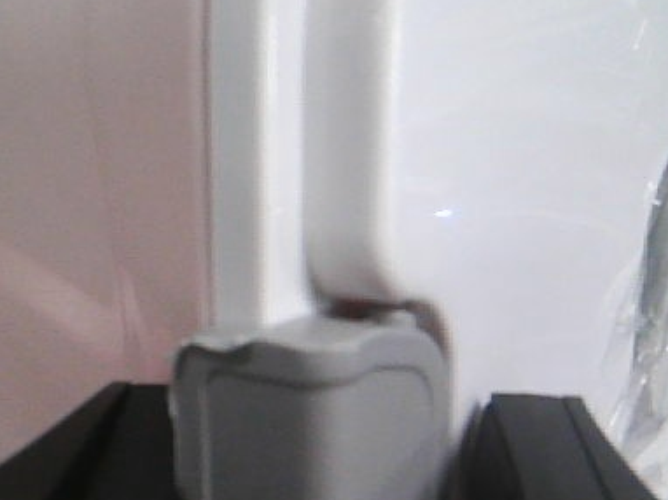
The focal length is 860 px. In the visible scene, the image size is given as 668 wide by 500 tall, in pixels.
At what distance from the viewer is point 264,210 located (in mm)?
104

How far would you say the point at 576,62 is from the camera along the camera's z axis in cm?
13.7

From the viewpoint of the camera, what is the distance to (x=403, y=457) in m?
0.099

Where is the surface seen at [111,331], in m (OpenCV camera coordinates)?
(-0.034, 0.012, 0.130)

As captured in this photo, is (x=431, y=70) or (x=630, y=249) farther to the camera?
(x=630, y=249)

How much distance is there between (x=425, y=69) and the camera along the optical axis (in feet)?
0.357

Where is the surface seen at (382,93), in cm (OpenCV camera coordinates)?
(0.6, -1.9, 10.3)

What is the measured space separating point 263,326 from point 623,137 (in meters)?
0.086

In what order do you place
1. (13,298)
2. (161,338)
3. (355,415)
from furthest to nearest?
(13,298)
(161,338)
(355,415)

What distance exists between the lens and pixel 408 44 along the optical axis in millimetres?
105

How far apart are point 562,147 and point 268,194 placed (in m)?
0.057

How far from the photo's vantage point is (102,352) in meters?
0.133

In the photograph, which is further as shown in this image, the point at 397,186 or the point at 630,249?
the point at 630,249

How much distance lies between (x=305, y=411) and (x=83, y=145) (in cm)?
5.7

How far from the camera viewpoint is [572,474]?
9.3cm

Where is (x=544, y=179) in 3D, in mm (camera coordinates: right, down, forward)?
(33, -11, 134)

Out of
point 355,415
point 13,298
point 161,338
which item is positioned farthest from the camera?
point 13,298

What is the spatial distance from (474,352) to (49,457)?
57mm

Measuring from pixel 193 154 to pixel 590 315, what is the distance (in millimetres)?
91

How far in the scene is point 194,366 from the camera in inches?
3.54

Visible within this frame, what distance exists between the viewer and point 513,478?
93 millimetres

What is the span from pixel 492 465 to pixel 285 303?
3.2 centimetres
